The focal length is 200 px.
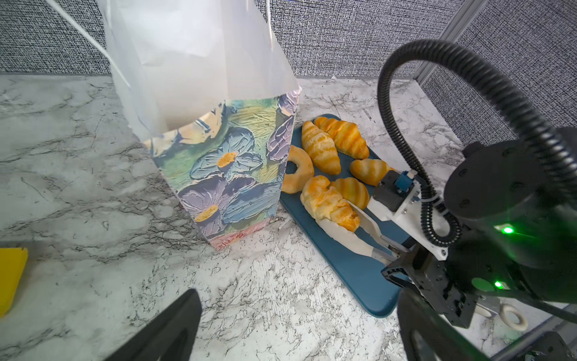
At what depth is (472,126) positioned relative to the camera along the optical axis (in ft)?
2.140

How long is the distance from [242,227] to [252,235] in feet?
0.205

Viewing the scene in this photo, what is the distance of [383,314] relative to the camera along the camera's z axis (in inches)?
13.34

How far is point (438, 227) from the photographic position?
0.201m

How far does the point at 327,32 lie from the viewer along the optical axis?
0.559 metres

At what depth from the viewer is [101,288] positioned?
0.930ft

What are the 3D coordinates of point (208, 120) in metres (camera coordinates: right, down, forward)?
(-0.057, -0.039, 0.129)

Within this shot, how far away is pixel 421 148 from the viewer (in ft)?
1.876

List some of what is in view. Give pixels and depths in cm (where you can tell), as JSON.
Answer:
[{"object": "ring doughnut", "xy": [296, 169]}, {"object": "paper bag", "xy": [231, 175], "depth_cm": 18.7}, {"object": "blue tray", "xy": [358, 279], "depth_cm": 36.3}]

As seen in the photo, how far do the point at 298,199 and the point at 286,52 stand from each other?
0.415 meters

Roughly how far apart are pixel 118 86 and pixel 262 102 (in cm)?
9.9

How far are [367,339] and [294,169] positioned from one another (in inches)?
12.20

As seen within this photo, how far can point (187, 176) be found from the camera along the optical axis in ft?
0.499

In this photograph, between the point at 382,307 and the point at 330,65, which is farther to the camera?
the point at 330,65

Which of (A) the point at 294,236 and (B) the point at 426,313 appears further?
(A) the point at 294,236

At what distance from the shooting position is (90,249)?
301mm

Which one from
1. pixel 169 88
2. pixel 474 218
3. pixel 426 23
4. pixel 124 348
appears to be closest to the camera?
pixel 124 348

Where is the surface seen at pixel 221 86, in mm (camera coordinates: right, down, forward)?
(-128, -155, 339)
